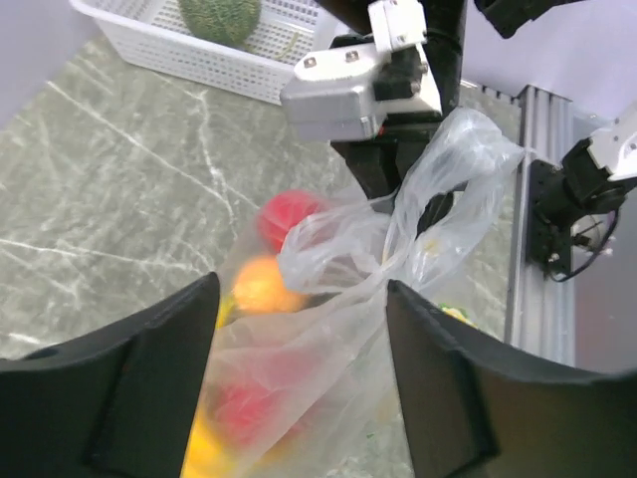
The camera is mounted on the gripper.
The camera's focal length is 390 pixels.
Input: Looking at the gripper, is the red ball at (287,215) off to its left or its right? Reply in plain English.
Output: left
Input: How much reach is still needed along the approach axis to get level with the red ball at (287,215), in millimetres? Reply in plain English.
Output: It's 215 mm.
